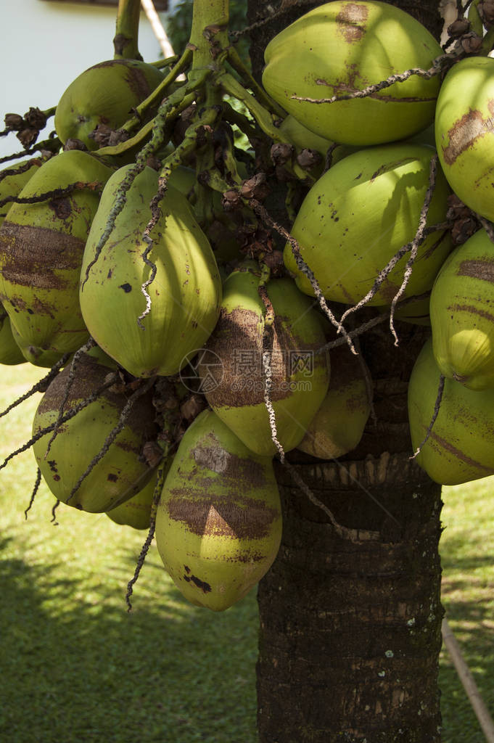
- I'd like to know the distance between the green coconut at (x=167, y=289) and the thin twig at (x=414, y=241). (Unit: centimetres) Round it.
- 26 cm
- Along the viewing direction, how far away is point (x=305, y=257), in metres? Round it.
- 1.30 m
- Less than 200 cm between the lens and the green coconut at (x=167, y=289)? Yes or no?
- yes
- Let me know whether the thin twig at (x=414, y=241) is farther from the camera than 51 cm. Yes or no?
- yes
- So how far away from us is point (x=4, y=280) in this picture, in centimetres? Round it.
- 137 cm
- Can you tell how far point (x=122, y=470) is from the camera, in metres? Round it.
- 1.49 m
